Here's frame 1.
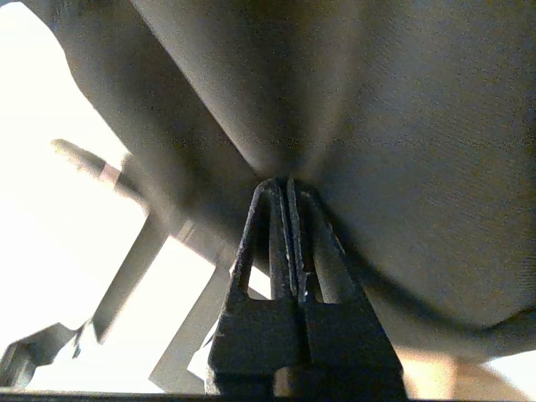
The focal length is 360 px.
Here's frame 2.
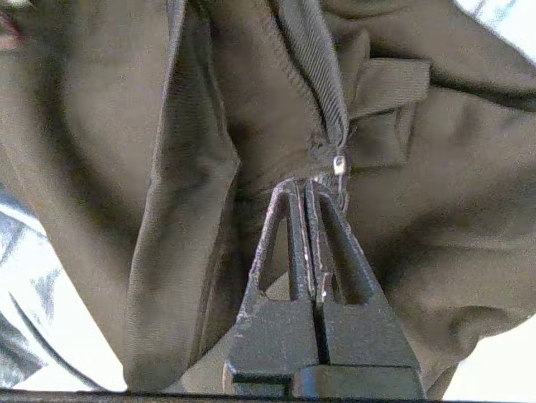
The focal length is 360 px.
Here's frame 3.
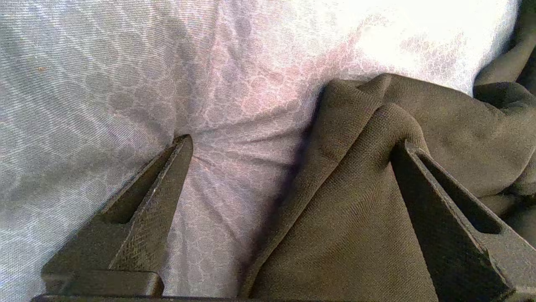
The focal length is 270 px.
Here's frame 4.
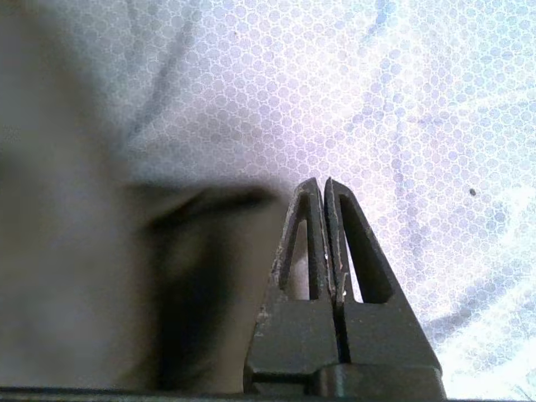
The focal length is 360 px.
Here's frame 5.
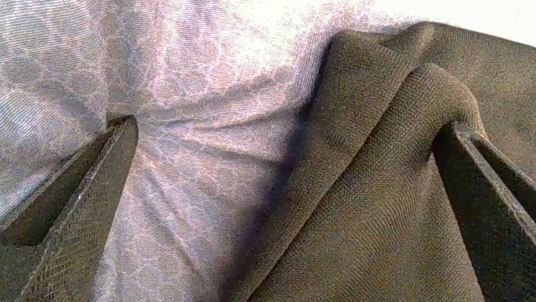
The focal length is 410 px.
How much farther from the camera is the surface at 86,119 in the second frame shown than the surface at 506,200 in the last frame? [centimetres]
14.4cm
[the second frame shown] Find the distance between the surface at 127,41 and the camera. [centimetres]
around 21.2cm
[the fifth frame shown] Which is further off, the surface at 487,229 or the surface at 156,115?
the surface at 156,115
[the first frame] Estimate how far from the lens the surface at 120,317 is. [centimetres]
around 34.0cm
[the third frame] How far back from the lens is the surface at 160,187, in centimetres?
around 7.9cm
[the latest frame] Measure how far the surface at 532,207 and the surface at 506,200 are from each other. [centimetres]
around 0.8cm
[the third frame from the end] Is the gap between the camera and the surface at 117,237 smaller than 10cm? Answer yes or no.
yes
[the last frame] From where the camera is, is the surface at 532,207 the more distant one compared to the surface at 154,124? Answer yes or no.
no
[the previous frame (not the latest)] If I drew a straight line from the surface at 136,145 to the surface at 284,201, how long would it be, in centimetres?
around 9.9cm
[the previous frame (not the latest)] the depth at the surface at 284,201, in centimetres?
around 22.1cm
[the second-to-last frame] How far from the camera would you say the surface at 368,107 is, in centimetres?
around 21.5cm
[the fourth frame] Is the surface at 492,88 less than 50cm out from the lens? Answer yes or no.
yes
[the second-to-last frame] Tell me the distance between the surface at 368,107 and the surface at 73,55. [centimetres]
around 17.9cm
